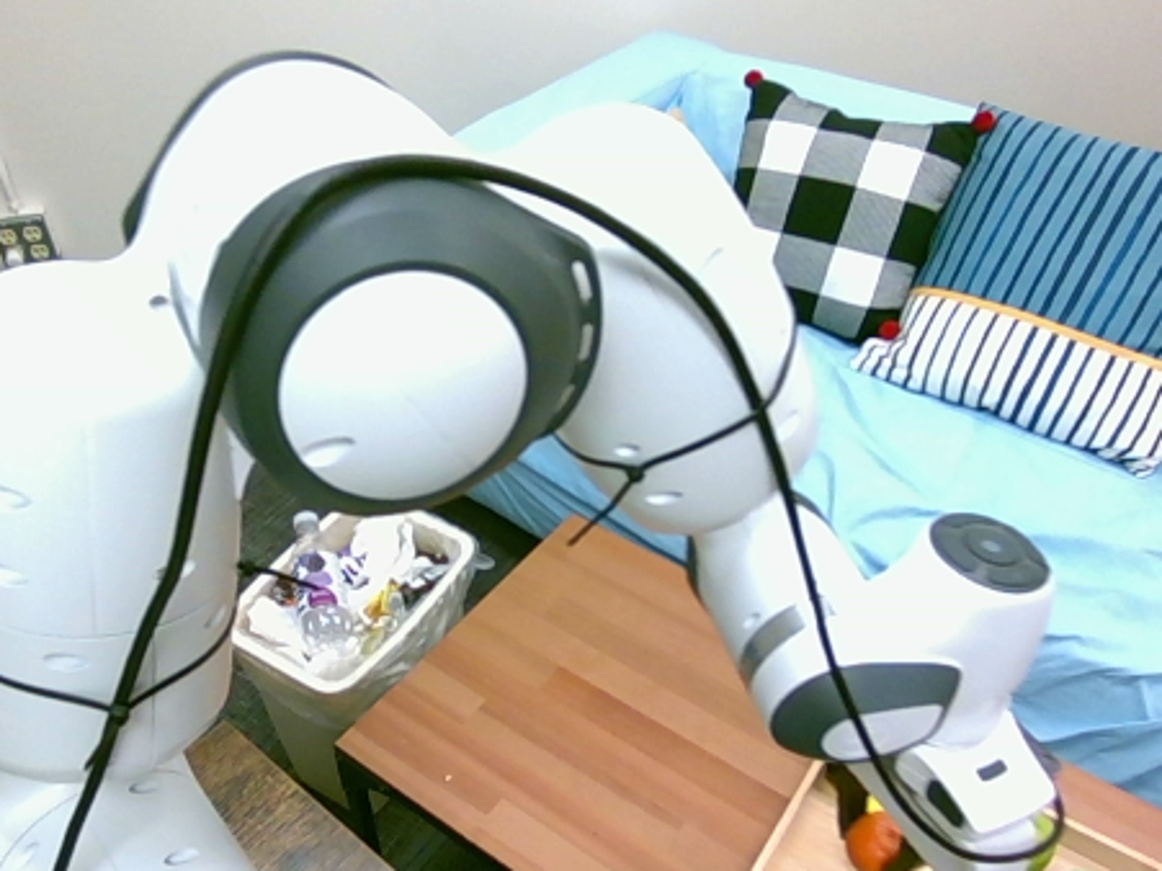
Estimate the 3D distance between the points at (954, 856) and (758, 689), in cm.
20.4
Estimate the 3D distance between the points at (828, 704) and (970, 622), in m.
0.091
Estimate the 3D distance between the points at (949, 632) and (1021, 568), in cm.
5.2
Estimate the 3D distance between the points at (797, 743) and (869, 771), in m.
0.187
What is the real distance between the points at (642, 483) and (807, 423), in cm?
7.4
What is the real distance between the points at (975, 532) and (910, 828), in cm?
24.5
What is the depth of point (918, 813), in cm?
70.5
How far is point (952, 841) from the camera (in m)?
0.679
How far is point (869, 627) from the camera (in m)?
0.575
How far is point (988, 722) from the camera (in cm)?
63.9
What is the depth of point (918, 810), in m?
0.704
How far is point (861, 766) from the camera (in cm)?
75.9
